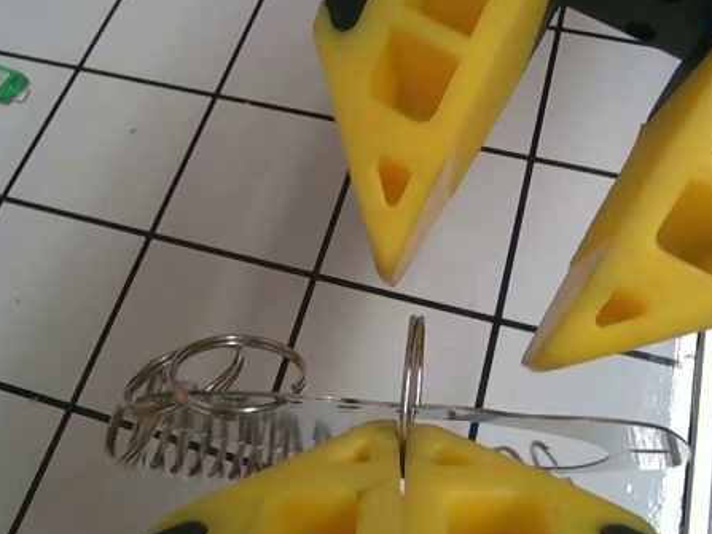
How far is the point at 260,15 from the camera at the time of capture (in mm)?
418

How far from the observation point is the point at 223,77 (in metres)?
0.40

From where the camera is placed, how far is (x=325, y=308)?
0.34m

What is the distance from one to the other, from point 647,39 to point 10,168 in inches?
15.00

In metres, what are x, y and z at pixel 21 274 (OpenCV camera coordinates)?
(-0.188, 0.004, 0.364)

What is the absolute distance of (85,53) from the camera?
16.59 inches

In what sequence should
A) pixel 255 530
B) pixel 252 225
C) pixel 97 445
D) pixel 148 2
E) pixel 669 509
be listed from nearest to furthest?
pixel 255 530
pixel 669 509
pixel 97 445
pixel 252 225
pixel 148 2

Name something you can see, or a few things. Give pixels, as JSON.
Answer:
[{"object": "keyring", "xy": [414, 351]}, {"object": "short coil spring", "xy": [201, 443]}, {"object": "flat shiny metal strip", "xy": [583, 434]}]

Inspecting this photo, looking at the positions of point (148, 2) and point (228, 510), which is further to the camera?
point (148, 2)

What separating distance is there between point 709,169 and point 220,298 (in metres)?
0.29

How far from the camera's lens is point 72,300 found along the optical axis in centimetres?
35.5

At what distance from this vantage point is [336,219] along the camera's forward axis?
14.03 inches

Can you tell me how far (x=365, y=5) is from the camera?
84mm

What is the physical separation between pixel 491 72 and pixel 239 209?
11.59 inches

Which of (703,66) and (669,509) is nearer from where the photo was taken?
(703,66)

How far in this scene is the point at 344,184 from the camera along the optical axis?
364mm

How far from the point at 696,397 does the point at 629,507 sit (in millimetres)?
63

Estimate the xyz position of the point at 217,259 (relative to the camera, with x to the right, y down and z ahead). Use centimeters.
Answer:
(-7.7, -0.5, 35.5)
